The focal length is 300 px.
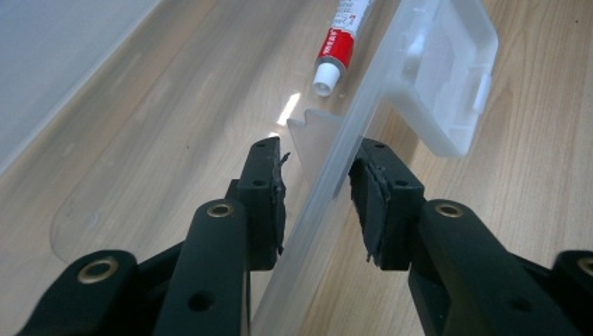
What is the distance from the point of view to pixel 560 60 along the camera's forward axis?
192 mm

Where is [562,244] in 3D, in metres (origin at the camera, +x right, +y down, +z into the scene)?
(0.132, 0.038, 0.149)

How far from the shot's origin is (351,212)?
172 millimetres

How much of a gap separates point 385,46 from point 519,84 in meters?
0.15

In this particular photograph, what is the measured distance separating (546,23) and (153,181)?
0.939ft

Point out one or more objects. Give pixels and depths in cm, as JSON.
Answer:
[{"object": "red-and-white tube", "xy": [343, 42], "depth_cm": 19.7}, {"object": "latch", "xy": [484, 94], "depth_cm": 12.6}]

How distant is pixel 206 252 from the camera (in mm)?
62

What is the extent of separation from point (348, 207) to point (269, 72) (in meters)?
0.12

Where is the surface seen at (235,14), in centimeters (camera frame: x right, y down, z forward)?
(-5.2, -13.1, 25.7)

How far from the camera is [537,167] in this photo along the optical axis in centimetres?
16.6

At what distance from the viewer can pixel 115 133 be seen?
0.725 feet

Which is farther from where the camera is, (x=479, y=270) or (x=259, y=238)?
(x=259, y=238)

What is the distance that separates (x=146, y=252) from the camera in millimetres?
180

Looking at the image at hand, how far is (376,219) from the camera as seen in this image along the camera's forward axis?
8.2cm

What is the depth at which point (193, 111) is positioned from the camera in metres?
0.22

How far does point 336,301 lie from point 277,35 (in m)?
0.20

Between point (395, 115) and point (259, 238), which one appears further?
point (395, 115)

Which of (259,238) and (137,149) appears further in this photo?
(137,149)
